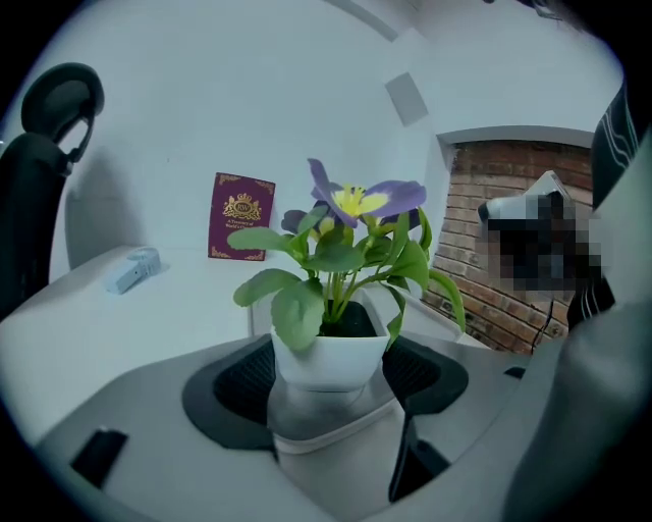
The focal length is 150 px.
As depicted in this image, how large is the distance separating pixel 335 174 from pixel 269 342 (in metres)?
0.551

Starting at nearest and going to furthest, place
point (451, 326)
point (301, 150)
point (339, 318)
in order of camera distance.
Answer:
point (339, 318) < point (451, 326) < point (301, 150)

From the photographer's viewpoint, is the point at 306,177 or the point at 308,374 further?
the point at 306,177

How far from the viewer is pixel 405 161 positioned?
0.571 m

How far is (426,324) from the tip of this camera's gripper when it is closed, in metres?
0.216

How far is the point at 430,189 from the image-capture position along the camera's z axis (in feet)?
1.753

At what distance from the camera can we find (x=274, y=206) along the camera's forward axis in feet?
1.460

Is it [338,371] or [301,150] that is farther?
[301,150]

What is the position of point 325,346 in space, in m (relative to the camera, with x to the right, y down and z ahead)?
(-0.001, 0.040, 0.065)

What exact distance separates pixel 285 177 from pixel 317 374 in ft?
1.621

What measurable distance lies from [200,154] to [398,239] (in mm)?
522

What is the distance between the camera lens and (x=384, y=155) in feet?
1.844

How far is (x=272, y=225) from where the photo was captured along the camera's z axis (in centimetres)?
45.8

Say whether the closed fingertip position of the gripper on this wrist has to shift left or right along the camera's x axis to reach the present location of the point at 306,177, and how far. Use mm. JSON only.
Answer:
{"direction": "left", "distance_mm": 76}

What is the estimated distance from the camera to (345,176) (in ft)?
1.699

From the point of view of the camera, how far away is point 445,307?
571 mm

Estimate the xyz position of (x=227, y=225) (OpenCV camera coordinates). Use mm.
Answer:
(-253, -86, 347)

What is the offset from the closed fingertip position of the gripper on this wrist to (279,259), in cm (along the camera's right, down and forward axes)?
(-15.3, -5.4, 34.6)

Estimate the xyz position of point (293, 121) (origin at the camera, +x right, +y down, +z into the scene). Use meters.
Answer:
(-0.105, -0.434, 0.383)

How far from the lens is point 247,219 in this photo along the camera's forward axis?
36.7cm

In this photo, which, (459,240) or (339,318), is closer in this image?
(339,318)

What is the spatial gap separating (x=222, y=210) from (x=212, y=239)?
0.077 meters

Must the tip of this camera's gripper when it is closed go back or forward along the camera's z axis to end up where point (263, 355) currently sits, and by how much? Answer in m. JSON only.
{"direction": "back", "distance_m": 0.046}

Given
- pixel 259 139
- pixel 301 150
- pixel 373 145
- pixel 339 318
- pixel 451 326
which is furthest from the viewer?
pixel 373 145

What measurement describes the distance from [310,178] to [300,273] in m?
0.310

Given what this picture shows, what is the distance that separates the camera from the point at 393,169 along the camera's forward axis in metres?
0.602

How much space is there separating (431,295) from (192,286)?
858 mm
